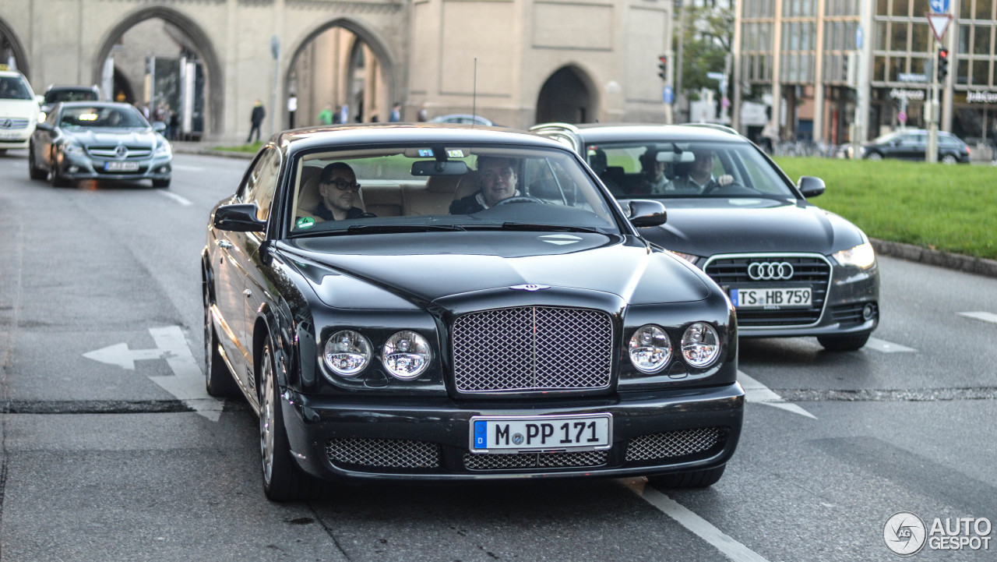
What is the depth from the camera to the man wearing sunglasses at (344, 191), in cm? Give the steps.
Opposite edges: (313, 215), (376, 215)
Real size across the line of sight ≈ 27.6 cm
Size in the image = 376 - 313 = 63 px
Focal length ≈ 1360 px
Depth = focal length · real size / size in the image = 1360 · 27.6 / 63 = 595.8 cm
